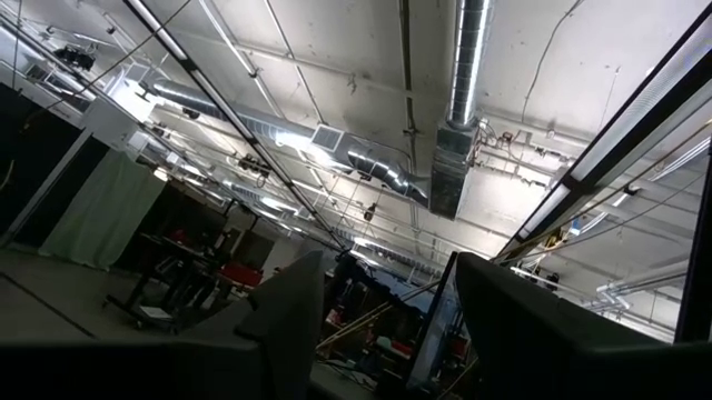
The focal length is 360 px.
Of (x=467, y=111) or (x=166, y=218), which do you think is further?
(x=166, y=218)

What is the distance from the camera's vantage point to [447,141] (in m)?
2.87

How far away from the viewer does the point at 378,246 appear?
550.0 centimetres

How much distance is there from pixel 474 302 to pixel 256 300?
5.3 cm

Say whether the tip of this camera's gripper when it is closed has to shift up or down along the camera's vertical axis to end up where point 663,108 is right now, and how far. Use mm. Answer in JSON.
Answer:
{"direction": "up", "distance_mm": 381}

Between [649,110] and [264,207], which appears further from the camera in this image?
[264,207]

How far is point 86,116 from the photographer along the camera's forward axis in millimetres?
4145

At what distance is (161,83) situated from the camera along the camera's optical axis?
158.41 inches

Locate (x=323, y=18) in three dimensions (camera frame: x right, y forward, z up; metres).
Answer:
(-0.272, 2.710, 1.398)

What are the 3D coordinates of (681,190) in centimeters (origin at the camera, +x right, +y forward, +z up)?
(243.9, 270.0, 9.6)

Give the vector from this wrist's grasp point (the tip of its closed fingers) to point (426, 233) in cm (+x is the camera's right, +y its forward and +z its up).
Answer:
(100.9, 534.9, -44.5)

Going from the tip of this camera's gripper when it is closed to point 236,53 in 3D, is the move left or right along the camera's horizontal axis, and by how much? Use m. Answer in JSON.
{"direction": "left", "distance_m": 1.192}

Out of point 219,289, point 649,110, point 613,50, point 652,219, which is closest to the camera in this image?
point 649,110

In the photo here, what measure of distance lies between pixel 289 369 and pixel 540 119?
306.9 cm

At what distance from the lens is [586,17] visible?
1938 mm

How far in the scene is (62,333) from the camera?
256.4 centimetres

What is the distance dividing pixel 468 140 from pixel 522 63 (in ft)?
2.08

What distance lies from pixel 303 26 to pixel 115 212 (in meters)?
3.33

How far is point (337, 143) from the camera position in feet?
12.18

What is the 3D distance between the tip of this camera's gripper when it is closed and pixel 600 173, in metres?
2.21

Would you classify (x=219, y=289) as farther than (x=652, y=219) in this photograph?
Yes

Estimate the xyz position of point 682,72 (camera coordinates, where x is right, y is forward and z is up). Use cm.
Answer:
(110.8, 122.3, 44.7)

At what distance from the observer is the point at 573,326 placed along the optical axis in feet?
0.20

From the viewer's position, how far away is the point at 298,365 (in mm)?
74

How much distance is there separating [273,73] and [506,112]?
224.3 cm

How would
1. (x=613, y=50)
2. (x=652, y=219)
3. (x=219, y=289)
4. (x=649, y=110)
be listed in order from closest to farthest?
(x=649, y=110) < (x=613, y=50) < (x=652, y=219) < (x=219, y=289)

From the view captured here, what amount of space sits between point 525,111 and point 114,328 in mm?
3770
